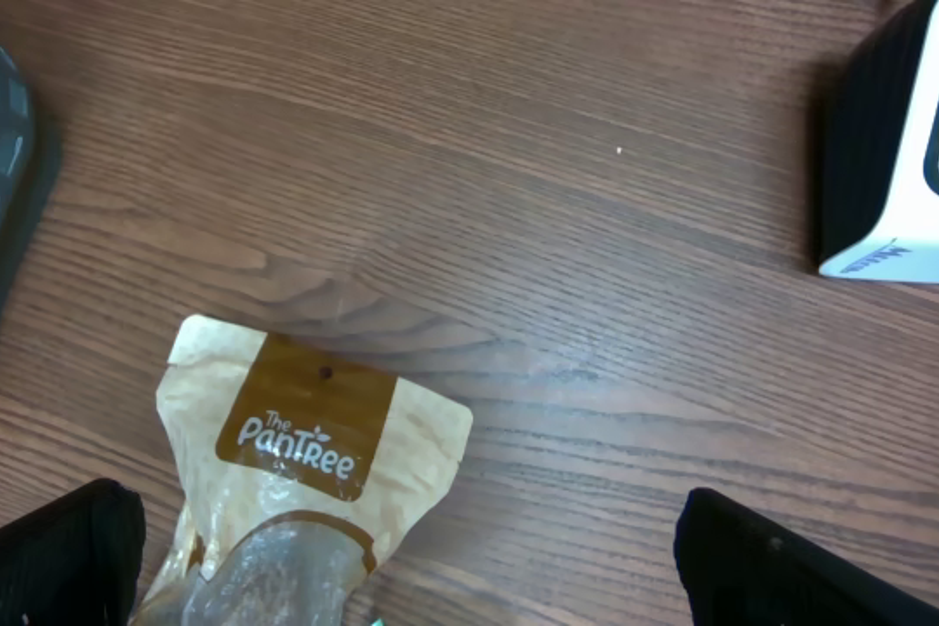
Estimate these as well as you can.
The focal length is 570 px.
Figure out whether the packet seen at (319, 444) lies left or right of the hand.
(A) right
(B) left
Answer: (B) left
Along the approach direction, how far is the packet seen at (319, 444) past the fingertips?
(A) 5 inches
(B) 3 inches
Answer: (A) 5 inches
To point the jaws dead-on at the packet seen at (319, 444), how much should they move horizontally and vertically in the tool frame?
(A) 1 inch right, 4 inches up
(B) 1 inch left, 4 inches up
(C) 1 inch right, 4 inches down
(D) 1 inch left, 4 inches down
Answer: (D) 1 inch left, 4 inches down
